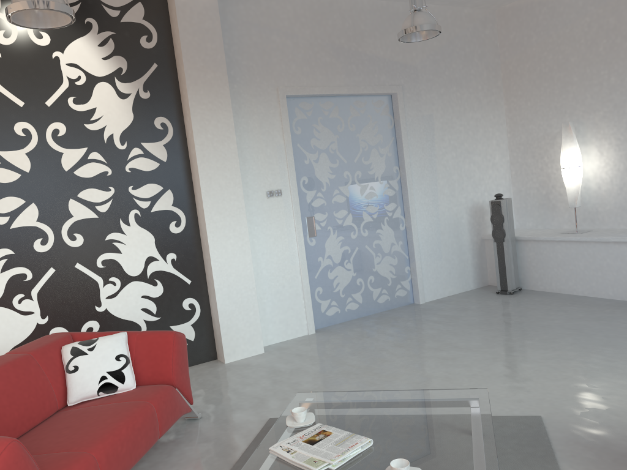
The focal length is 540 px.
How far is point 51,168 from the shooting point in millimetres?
4449

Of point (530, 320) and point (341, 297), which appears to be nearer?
point (530, 320)

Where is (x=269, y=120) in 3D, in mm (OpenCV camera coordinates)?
(-437, -1141, 5423)

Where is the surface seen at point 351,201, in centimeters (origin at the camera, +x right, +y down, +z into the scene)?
(42, -38, 603)

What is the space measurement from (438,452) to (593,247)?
13.7 feet

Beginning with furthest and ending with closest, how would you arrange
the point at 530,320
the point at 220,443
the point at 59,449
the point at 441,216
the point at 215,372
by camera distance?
the point at 441,216 → the point at 530,320 → the point at 215,372 → the point at 220,443 → the point at 59,449

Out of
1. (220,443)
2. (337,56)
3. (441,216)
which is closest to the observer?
(220,443)

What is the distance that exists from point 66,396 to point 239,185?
241cm

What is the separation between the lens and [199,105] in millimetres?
4859

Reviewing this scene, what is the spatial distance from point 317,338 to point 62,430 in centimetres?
293

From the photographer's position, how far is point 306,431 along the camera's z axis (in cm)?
264

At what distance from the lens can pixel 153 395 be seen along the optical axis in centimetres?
323

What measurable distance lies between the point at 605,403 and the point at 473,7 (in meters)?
5.23

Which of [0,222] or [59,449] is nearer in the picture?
[59,449]

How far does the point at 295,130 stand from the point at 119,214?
6.55 feet

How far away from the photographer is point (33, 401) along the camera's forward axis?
3.06 m

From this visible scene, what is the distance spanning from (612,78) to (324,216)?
3438mm

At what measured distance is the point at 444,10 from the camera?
6.57 meters

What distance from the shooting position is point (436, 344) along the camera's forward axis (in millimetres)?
4810

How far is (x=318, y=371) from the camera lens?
4.48 m

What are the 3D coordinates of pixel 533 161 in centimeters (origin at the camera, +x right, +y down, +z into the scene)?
(277, -92, 686)

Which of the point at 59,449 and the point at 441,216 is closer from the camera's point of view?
the point at 59,449

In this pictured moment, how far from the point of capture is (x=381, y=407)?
9.48ft
